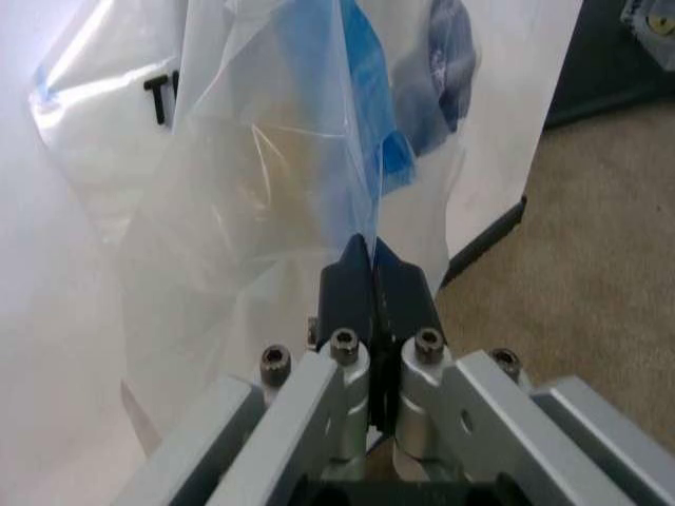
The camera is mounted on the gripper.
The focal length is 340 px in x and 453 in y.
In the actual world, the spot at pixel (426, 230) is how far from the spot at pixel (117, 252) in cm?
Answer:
42.6 cm
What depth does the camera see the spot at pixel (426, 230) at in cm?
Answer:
55.1 cm
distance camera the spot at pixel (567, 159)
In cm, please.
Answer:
85.9 cm
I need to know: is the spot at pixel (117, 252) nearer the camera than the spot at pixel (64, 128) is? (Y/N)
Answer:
N
